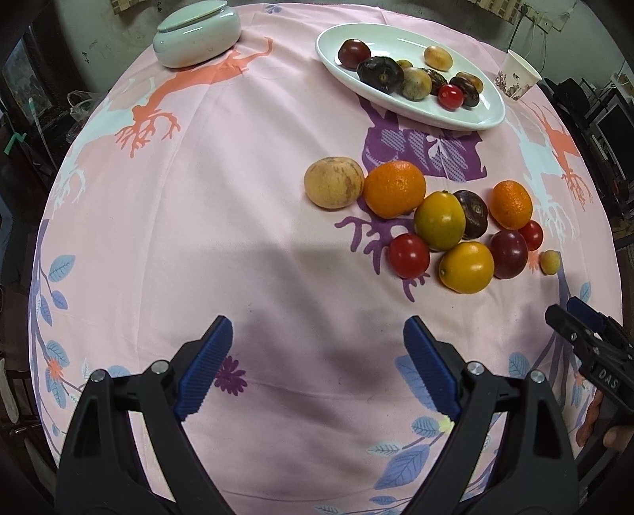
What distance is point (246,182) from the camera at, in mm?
Close to 181 millimetres.

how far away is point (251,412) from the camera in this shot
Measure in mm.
I'd estimate 132 millimetres.

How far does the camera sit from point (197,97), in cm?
Close to 21.2 centimetres.

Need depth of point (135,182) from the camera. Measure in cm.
It's roughly 17.6 centimetres from the lens.

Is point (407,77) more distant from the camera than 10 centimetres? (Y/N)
Y.

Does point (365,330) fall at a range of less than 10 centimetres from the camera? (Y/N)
N.

